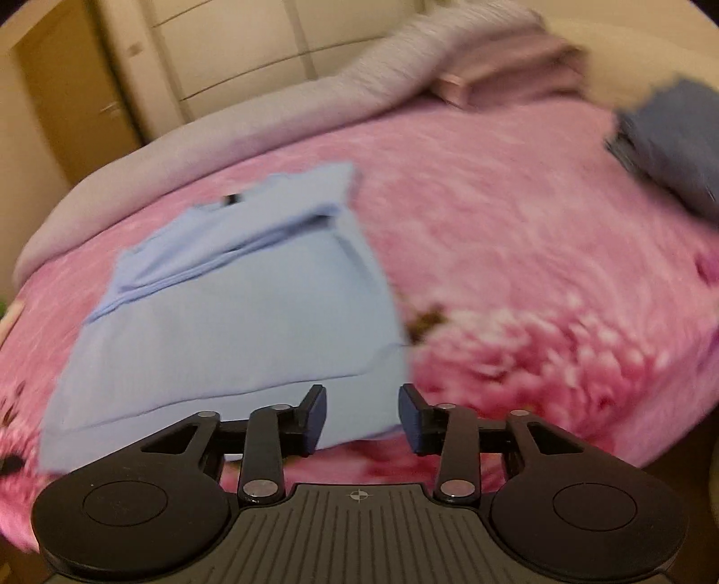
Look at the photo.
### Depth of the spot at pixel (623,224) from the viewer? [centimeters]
31.4

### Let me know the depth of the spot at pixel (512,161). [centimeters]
46.8

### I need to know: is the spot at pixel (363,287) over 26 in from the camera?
nope

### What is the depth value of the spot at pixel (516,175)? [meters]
0.437

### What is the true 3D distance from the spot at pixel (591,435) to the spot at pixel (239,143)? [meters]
0.888

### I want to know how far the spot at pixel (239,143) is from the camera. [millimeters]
747

